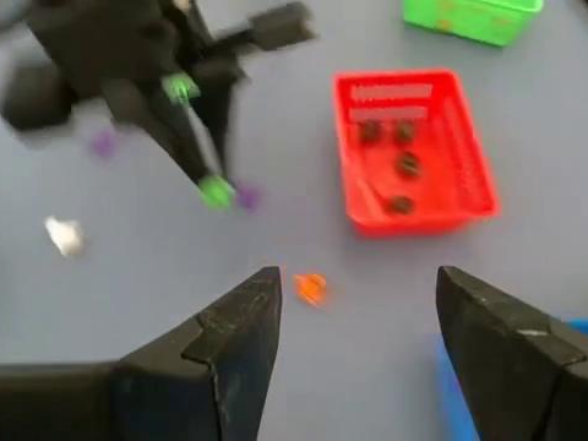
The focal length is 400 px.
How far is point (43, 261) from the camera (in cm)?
33.5
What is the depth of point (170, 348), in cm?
6.3
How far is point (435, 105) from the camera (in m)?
0.39
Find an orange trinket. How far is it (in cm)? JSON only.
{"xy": [310, 288], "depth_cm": 32.2}
